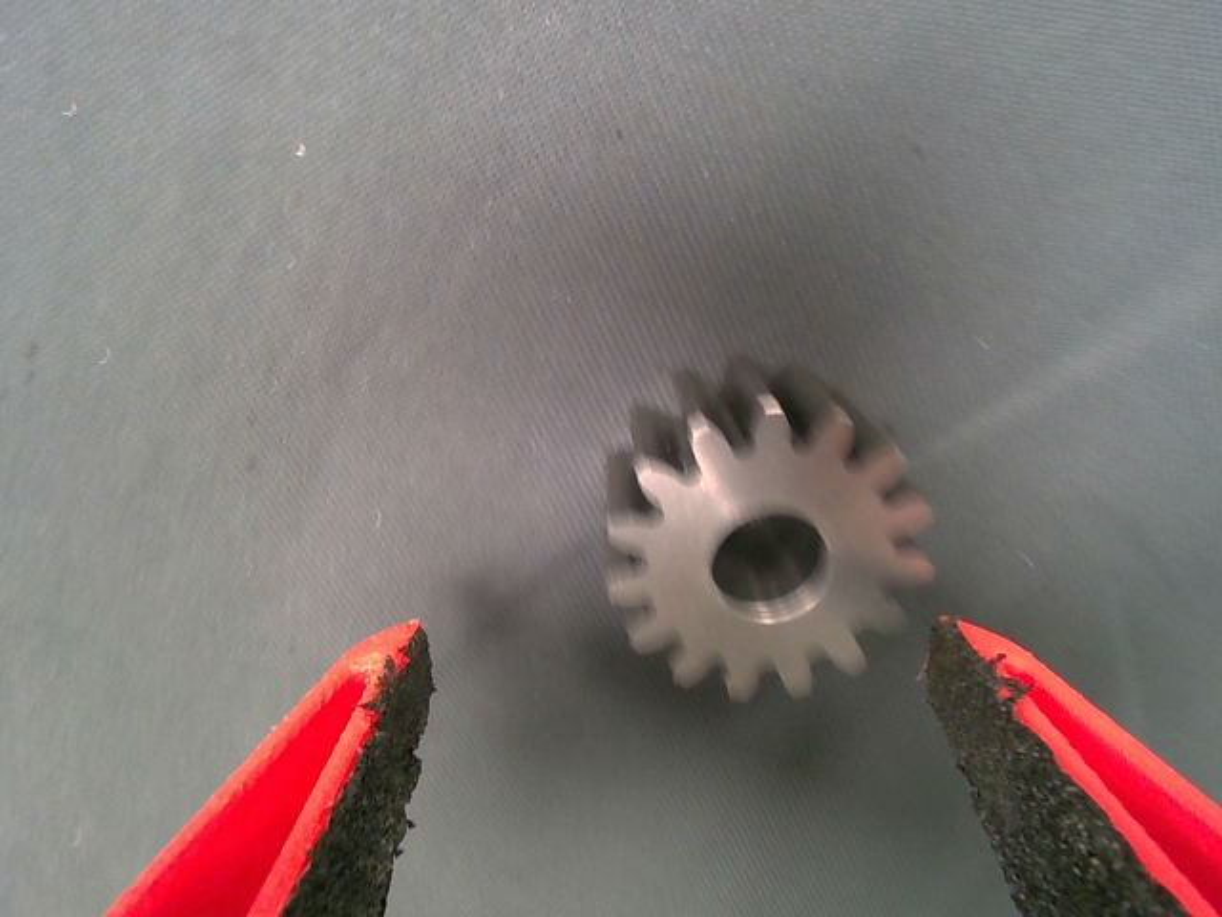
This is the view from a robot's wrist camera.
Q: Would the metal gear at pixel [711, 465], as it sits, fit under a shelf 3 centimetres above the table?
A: yes
